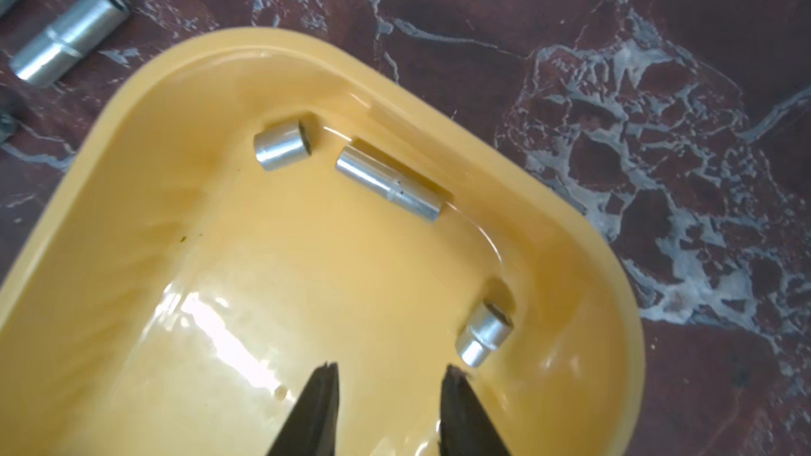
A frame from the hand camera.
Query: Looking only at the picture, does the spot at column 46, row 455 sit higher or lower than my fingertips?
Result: lower
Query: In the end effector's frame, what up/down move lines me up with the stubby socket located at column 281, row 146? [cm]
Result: up by 2.9 centimeters
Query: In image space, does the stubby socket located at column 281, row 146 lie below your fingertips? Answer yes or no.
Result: no
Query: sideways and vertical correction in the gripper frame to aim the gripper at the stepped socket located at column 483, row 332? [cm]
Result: right by 3.9 centimeters, down by 3.3 centimeters
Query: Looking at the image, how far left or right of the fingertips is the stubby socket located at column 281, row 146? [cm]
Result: left by 4.3 centimeters
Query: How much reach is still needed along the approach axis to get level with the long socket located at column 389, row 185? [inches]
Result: approximately 2.9 inches
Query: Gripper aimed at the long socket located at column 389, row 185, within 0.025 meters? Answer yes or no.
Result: yes
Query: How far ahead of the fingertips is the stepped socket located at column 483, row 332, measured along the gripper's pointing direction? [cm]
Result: approximately 4.6 centimeters
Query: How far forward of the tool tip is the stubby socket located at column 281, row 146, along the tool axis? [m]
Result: approximately 0.077 meters
